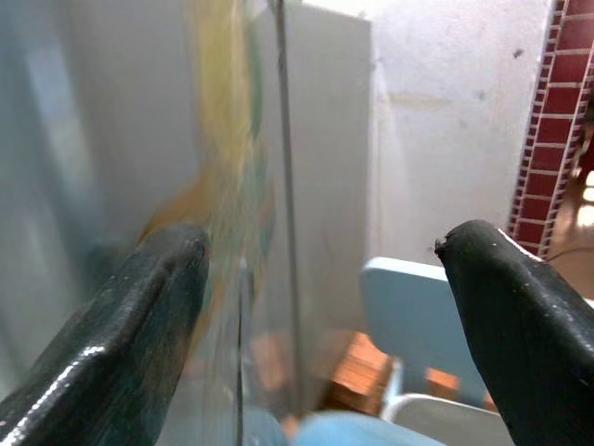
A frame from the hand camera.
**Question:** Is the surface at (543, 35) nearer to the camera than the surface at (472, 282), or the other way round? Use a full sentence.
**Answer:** Between the surface at (472, 282) and the surface at (543, 35), the lens is nearest to the surface at (472, 282).

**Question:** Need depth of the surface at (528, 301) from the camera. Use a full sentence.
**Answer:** The distance between the lens and the surface at (528, 301) is 66 mm.

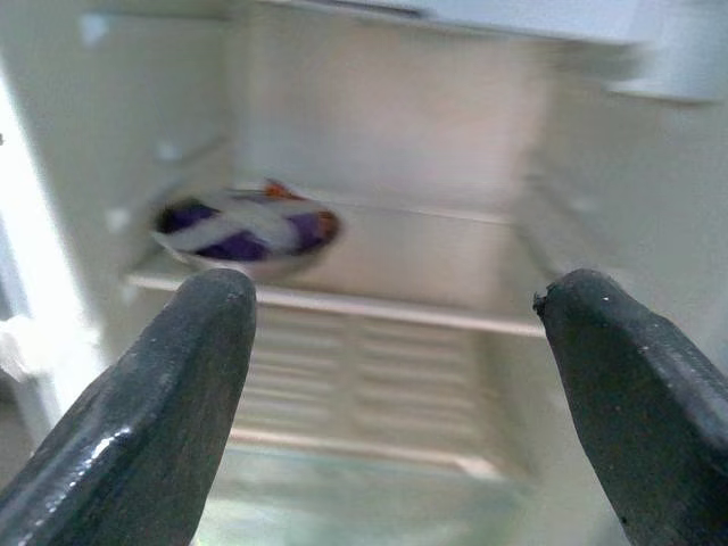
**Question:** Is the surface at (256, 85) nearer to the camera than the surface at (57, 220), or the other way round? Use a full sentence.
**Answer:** Between the surface at (57, 220) and the surface at (256, 85), the lens is nearest to the surface at (57, 220).

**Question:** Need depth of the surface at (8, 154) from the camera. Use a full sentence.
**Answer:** The distance between the lens and the surface at (8, 154) is 220 mm.

